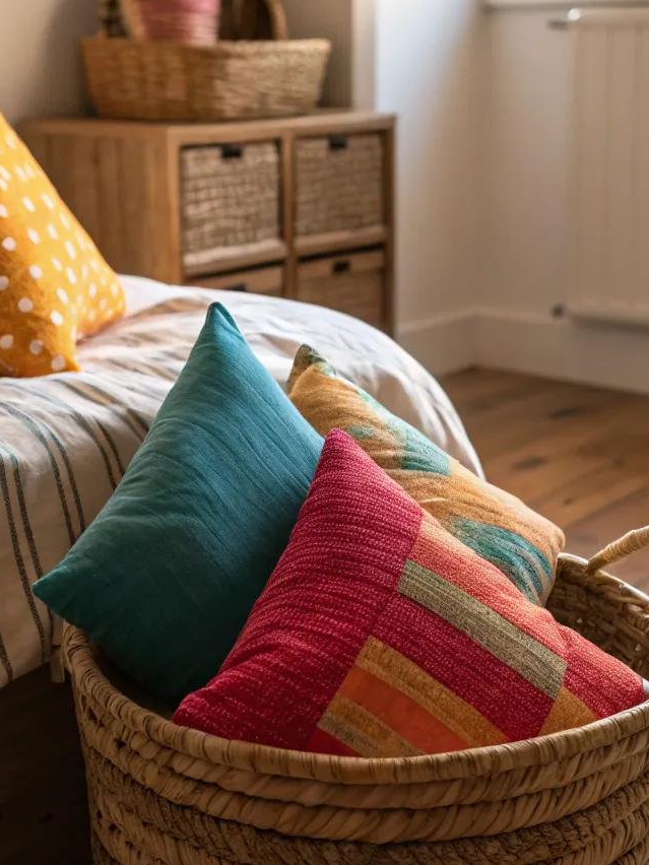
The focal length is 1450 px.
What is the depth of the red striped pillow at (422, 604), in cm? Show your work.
Edges: (296, 517), (641, 704)
Physical size ≈ 28.8 cm
Size in pixels = sqrt((641 - 296)^2 + (704 - 517)^2) = 392 px
Distance = focal length * physical size / size in pixels = 1450 * 28.8 / 392 = 106.5 cm
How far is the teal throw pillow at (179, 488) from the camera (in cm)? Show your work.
Edges: (280, 387), (106, 664)
Physical size ≈ 26.5 cm
Size in pixels = sqrt((280 - 106)^2 + (664 - 387)^2) = 327 px
Distance = focal length * physical size / size in pixels = 1450 * 26.5 / 327 = 117.5 cm
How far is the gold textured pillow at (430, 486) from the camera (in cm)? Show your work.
Edges: (292, 364), (554, 574)
Physical size ≈ 30.3 cm
Size in pixels = sqrt((554 - 292)^2 + (574 - 364)^2) = 336 px
Distance = focal length * physical size / size in pixels = 1450 * 30.3 / 336 = 130.8 cm
